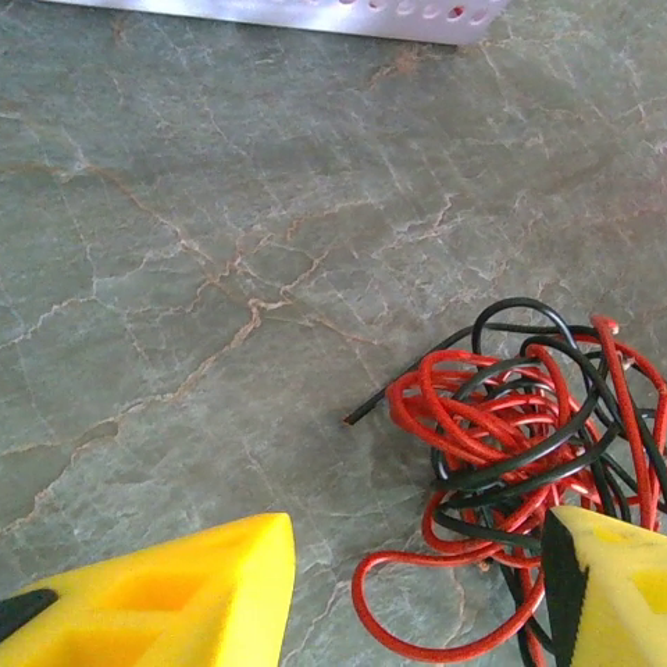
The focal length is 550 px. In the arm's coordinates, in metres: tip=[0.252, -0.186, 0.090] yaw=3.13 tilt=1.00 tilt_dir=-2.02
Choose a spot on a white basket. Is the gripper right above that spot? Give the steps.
White basket: at (445, 21)
Where the gripper would land: (266, 552)
Offset right in the image ≈ 0.051 m
Offset up in the image ≈ 0.230 m
Image right, in the arm's axes = (cos(yaw), sin(yaw)) = (cos(3.13), sin(3.13)) = (-1.000, 0.012)
Image up, in the arm's axes = (-sin(yaw), cos(yaw)) = (-0.012, -1.000)
Move = offset right × image right + offset up × image up = 0.051 × (-1.000, 0.012) + 0.230 × (-0.012, -1.000) = (-0.054, -0.229) m
New position = tip + move = (0.252, -0.186) + (-0.054, -0.229) = (0.198, -0.415) m
Distance to move = √((-0.054)² + (-0.229)²) = 0.235 m
Lined up (within 0.02 m)? 0.235 ≥ 0.02, so no
